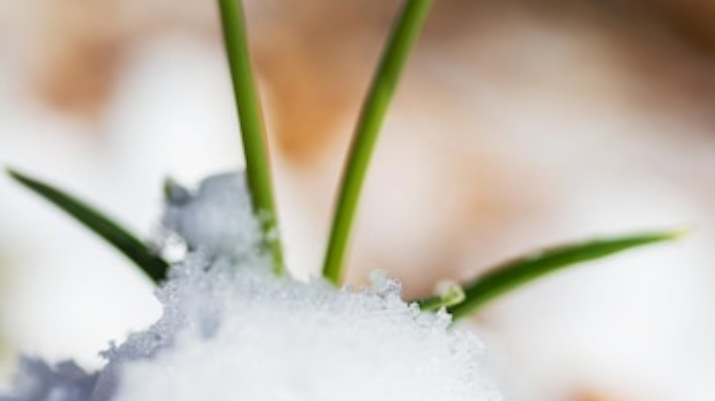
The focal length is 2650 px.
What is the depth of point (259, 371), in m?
0.202
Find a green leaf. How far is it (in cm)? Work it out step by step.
Position in the image: (534, 269)
Edge pixels: (420, 306), (683, 231)
Size in the image = √((683 − 420)² + (306 − 231)²) = 273 px
Physical size ≈ 2.6 cm
Distance = focal length × physical size / size in the image = 2650 × 2.6 / 273 = 25.2 cm
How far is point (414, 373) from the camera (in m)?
0.207
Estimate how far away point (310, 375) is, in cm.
20.3
